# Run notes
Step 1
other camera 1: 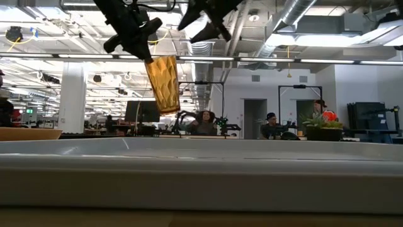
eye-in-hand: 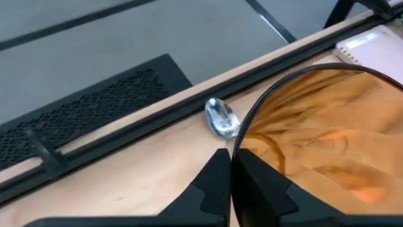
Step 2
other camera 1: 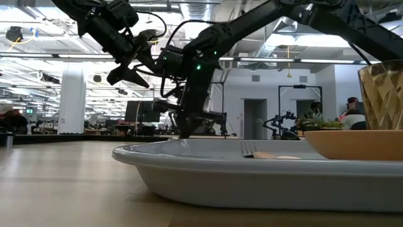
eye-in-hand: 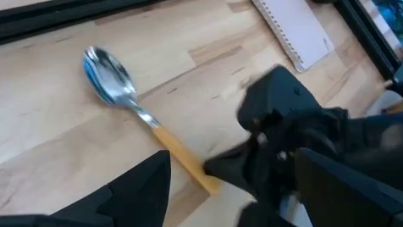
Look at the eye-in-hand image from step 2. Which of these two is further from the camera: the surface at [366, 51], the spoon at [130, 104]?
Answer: The surface at [366, 51].
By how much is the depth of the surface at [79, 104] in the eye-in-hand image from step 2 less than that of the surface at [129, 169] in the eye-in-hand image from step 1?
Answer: 94 millimetres.
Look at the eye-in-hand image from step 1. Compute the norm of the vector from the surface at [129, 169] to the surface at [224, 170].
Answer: 297 millimetres.
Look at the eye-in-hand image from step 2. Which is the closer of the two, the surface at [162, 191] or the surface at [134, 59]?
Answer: The surface at [162, 191].
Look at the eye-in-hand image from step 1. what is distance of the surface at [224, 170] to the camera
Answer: 84 millimetres.
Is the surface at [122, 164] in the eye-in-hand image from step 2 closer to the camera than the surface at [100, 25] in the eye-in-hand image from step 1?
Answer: Yes.
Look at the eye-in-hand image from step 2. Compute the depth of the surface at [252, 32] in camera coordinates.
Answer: 425 millimetres.
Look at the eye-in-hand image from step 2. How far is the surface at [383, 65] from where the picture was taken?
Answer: 581 millimetres.
